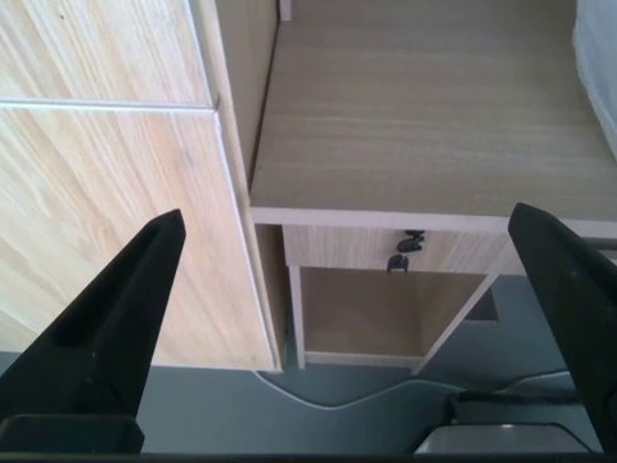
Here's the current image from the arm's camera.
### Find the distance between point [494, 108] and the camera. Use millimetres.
499 mm.

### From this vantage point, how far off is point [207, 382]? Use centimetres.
99.6 cm.

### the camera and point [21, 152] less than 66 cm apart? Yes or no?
Yes.

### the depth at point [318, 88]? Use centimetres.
51.4 cm.

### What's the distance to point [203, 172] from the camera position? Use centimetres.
39.4 cm.

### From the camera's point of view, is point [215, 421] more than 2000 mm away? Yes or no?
No.

